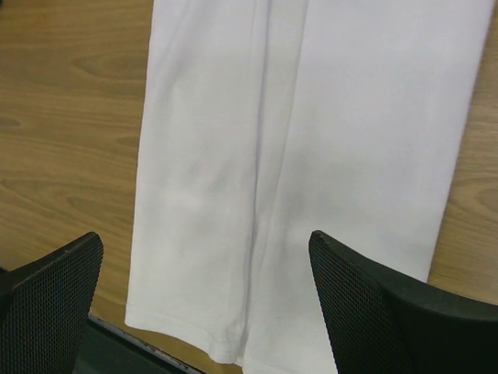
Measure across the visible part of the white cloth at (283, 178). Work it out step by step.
Physical span ≈ 22.6 cm
Edge pixels: (138, 164), (446, 195)
Span in the image = √((446 − 138)² + (195 − 164)²) = 310 px
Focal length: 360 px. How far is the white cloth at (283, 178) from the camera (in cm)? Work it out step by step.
Depth = focal length × physical span / span in the image = 360 × 22.6 / 310 = 26.2 cm
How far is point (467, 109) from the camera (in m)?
0.199
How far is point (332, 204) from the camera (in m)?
0.239
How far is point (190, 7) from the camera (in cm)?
27.4
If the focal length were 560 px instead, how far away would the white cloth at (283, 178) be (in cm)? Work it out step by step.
Depth = focal length × physical span / span in the image = 560 × 22.6 / 310 = 40.8 cm
